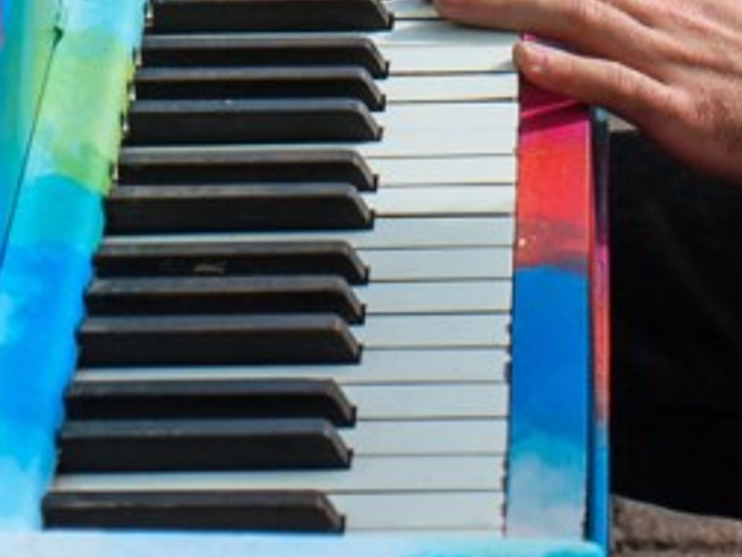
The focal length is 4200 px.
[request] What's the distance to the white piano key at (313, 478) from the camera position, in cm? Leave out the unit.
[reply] 146.7
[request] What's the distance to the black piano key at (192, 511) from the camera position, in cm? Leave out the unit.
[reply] 144.7
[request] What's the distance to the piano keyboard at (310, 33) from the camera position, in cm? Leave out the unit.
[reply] 170.9
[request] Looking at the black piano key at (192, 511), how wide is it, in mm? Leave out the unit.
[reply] 12
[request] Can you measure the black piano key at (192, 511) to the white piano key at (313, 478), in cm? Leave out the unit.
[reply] 4.6
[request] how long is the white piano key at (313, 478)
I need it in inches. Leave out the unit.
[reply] 6.1
